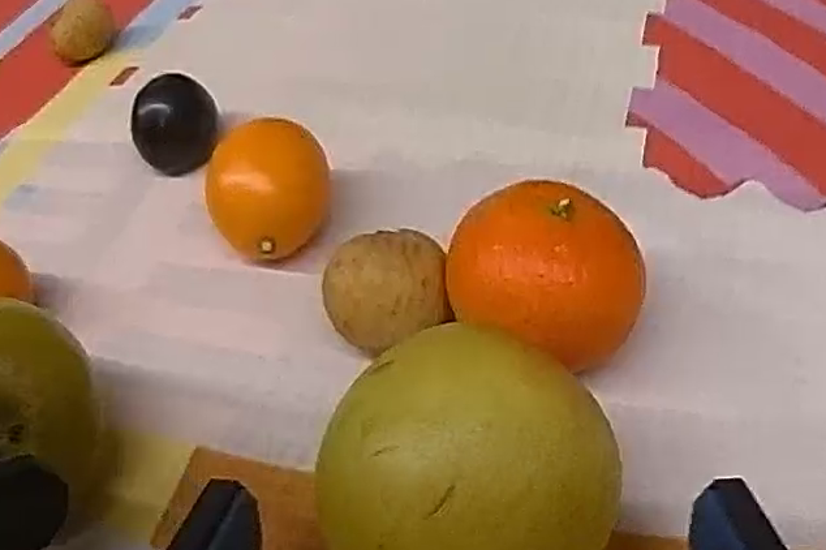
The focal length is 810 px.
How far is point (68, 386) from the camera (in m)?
0.137
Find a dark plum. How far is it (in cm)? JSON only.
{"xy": [173, 121], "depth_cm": 21.7}
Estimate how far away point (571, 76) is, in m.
0.248
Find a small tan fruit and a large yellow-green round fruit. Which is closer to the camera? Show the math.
Small tan fruit: at (386, 291), depth ≈ 16.1 cm
Large yellow-green round fruit: at (467, 476), depth ≈ 10.5 cm
Comparison: 10.5 < 16.1
Closer to the camera: large yellow-green round fruit
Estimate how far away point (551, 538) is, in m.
0.107
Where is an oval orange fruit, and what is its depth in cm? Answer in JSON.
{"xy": [269, 187], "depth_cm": 18.3}
